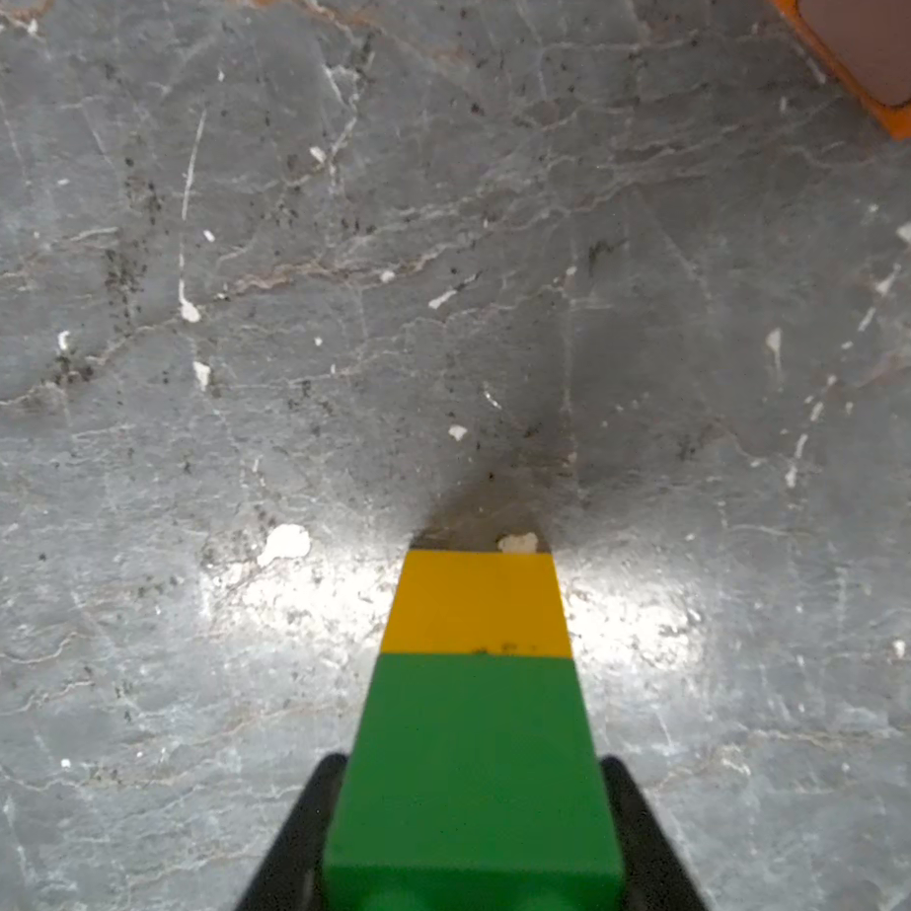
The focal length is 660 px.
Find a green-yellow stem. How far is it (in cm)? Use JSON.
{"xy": [479, 638], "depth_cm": 11.1}
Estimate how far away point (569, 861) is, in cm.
7.1
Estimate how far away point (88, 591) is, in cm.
15.2
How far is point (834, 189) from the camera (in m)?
0.127
